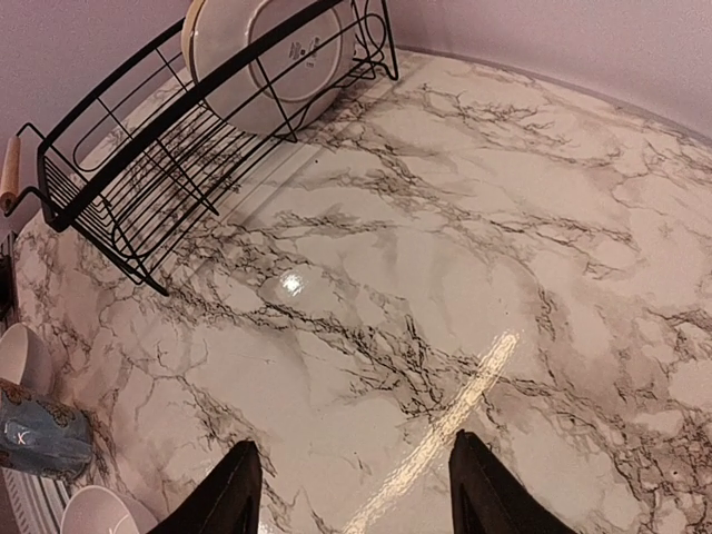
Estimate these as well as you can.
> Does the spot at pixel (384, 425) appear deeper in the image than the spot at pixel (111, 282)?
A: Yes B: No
B
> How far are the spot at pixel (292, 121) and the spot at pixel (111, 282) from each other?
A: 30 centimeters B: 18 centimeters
A
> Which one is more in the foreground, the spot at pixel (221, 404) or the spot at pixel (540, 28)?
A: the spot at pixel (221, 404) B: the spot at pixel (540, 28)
A
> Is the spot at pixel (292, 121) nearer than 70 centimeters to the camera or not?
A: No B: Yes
B
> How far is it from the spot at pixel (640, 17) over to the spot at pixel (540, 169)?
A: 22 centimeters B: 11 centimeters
A
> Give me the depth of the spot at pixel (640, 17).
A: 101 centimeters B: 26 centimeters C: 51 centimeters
B
